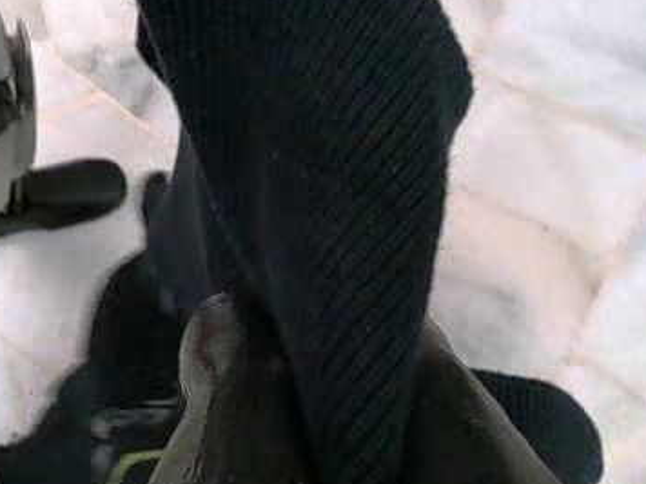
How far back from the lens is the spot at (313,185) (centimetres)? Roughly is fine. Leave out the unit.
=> 7
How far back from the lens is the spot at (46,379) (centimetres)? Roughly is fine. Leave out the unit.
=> 72
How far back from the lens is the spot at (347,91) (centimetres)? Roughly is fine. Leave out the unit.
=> 6
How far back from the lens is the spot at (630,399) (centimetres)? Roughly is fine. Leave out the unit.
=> 84
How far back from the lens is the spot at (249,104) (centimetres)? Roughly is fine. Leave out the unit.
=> 7
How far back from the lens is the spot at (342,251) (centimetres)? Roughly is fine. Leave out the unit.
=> 6
